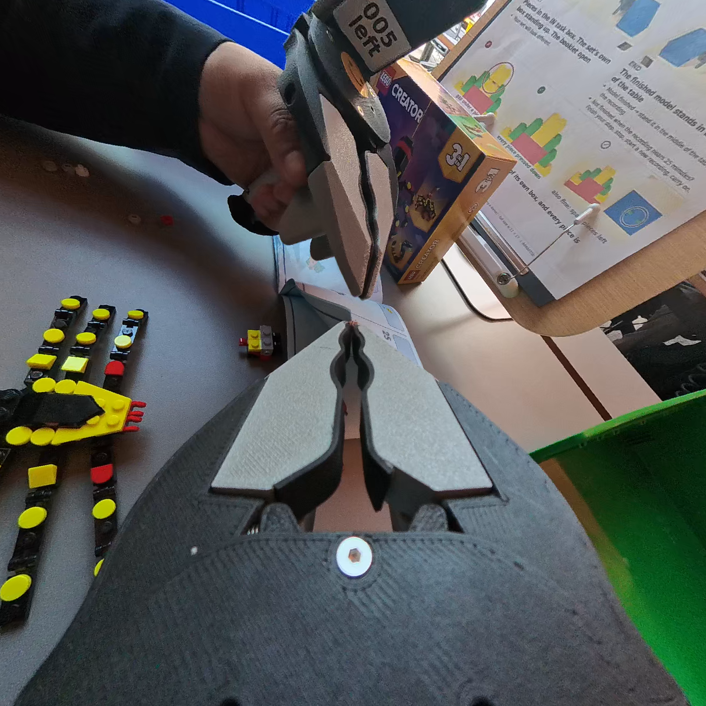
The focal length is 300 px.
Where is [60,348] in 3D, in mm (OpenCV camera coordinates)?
(-162, -3, 164)

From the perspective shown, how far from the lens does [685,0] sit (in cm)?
23.7

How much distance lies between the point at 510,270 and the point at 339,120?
0.21 m

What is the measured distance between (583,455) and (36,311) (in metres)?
0.46

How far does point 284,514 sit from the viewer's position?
2.31 inches

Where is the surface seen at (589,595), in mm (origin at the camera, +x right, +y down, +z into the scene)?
(39, 40, 49)

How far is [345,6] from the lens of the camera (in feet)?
0.54

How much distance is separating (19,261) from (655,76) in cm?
49.2

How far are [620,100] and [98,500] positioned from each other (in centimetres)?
46.6

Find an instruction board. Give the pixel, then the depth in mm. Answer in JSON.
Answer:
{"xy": [611, 125], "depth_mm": 257}

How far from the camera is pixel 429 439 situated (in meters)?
0.08

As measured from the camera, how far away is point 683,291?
46.39 inches

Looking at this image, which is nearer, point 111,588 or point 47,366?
point 111,588

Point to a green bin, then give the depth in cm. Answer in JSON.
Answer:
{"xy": [641, 535], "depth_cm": 27.4}

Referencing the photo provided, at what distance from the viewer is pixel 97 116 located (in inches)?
8.33

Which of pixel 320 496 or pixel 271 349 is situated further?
pixel 271 349

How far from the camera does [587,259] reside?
0.26 m

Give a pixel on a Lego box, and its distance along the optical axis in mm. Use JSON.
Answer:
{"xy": [439, 171], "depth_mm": 253}

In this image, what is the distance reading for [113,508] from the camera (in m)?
0.14

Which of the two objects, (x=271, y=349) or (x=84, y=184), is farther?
(x=84, y=184)
